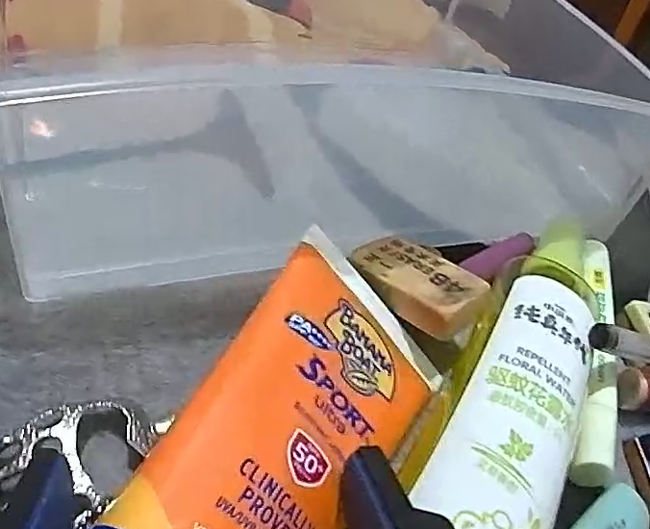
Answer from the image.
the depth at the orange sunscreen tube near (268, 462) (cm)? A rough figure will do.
11
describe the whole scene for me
A clear plastic bin sits at the back on a grey surface. In front of it are an orange Banana Boat Sport tube, a bottle labelled Repellent Floral Water and a tan block with dark lettering, with more small items crowded on the right. A shiny metal object is at the lower left, and two dark gripper fingertips show at the bottom edge.
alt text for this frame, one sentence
Toiletries and other small items lie on a grey surface in front of a clear plastic bin.
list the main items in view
sunscreen tube, repellent bottle, clear plastic bin, tan block with dark lettering, shiny metal object, assorted small tubes
